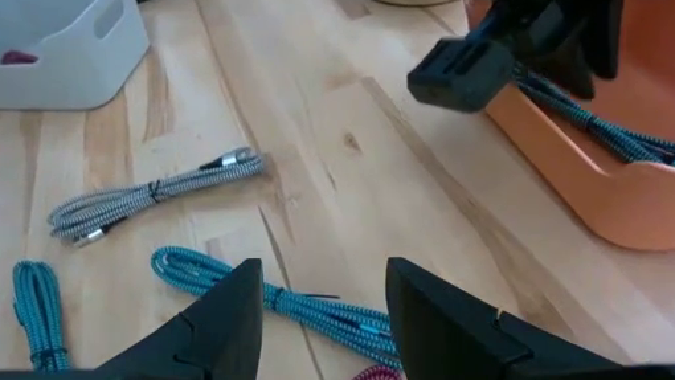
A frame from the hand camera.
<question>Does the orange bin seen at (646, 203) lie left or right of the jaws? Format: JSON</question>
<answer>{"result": "right"}</answer>
